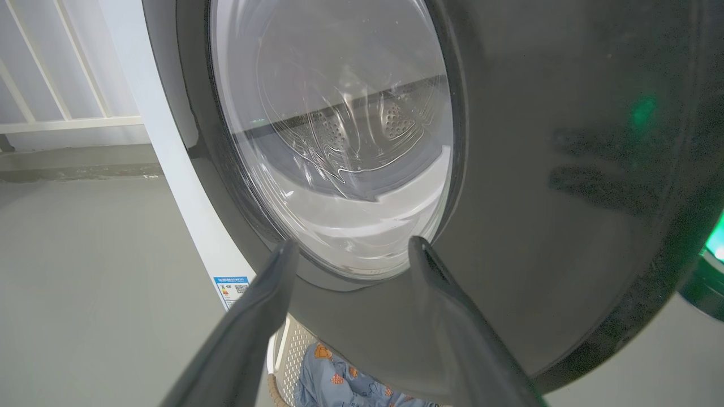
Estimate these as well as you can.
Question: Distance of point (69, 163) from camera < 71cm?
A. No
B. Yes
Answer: A

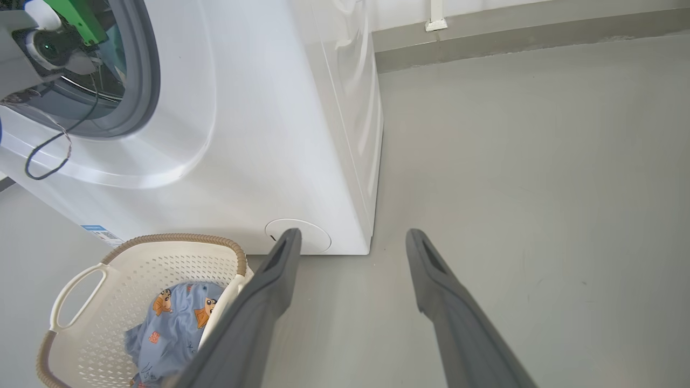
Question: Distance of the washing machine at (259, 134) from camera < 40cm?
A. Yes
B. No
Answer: A

